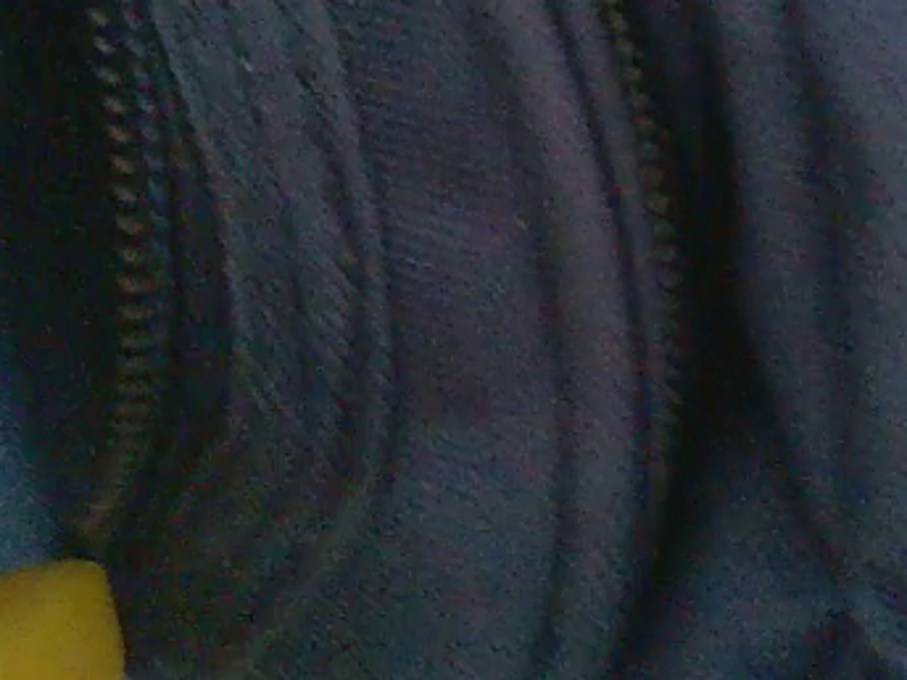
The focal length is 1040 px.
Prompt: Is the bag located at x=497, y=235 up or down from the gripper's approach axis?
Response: up

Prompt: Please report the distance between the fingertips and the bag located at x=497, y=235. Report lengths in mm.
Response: 35 mm

